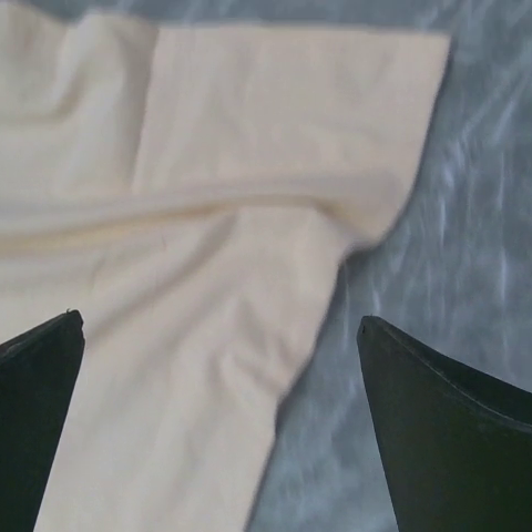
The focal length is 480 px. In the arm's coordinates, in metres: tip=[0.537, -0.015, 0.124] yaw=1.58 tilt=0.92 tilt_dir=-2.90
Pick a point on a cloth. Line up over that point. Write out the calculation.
Cloth: pixel (129, 169)
Spot straight below the gripper: (285, 304)
Error right in the picture ≈ -0.089 m
Error up in the picture ≈ 0.075 m
Picture right, in the arm's axes = (cos(yaw), sin(yaw)) = (cos(1.58), sin(1.58)) = (-0.009, 1.000)
Picture up, in the arm's axes = (-sin(yaw), cos(yaw)) = (-1.000, -0.009)
Move = error right × picture right + error up × picture up = -0.089 × (-0.009, 1.000) + 0.075 × (-1.000, -0.009) = (-0.074, -0.090) m
Target = tip + move = (0.537, -0.015) + (-0.074, -0.090) = (0.463, -0.105) m
Length of the move = √((-0.074)² + (-0.090)²) = 0.117 m
Lined up before the move (within 0.02 m)? 0.117 ≥ 0.02, so no
